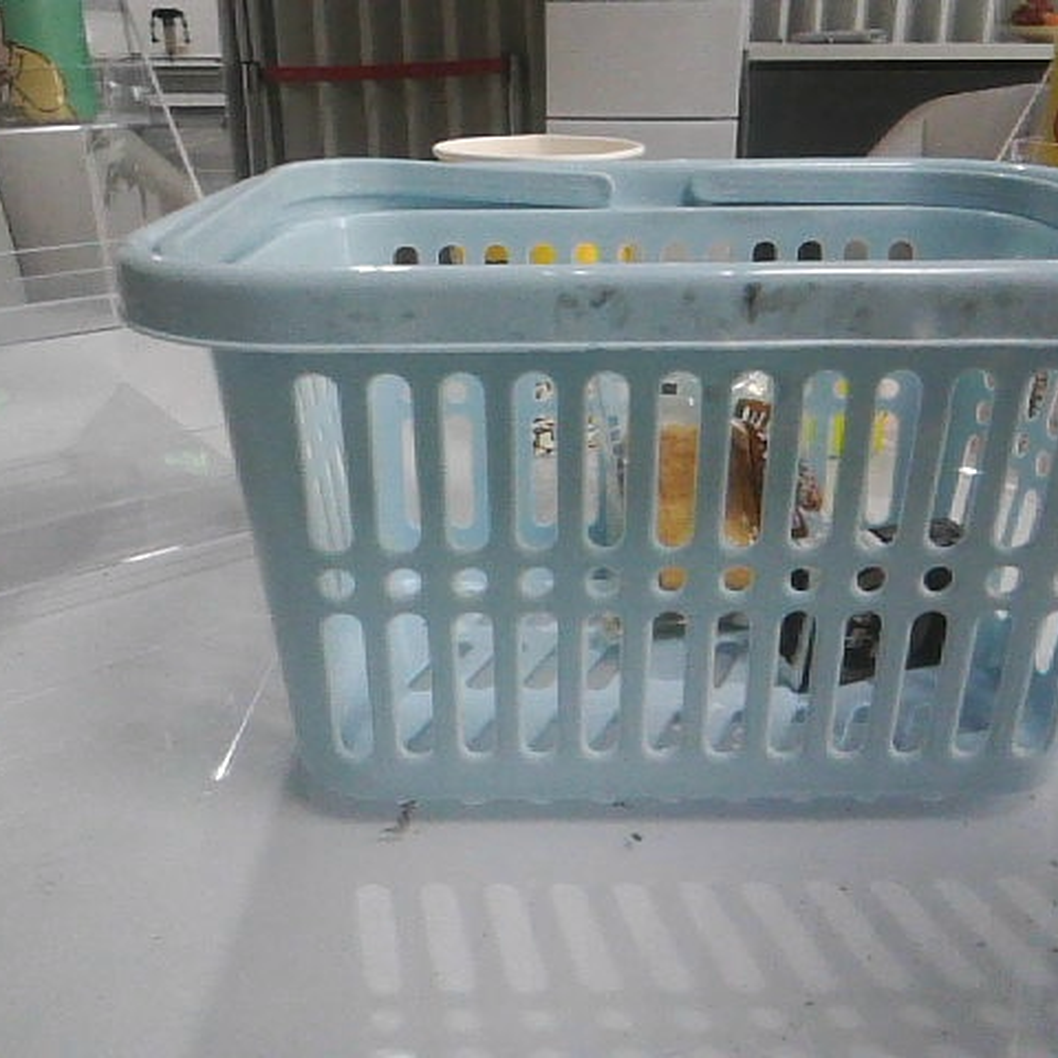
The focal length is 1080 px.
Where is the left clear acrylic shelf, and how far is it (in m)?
(47, 446), 0.674 m
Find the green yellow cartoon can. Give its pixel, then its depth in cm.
(18, 62), 57.1 cm
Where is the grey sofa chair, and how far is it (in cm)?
(981, 122), 162.5 cm
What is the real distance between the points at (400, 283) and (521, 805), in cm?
18.6
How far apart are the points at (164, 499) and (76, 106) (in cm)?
21.9
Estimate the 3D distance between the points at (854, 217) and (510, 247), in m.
0.146
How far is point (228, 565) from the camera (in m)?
0.522
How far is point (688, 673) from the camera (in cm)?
32.4
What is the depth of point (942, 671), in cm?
32.7
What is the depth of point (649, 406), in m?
0.286
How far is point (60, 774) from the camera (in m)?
0.376
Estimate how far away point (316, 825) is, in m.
0.352
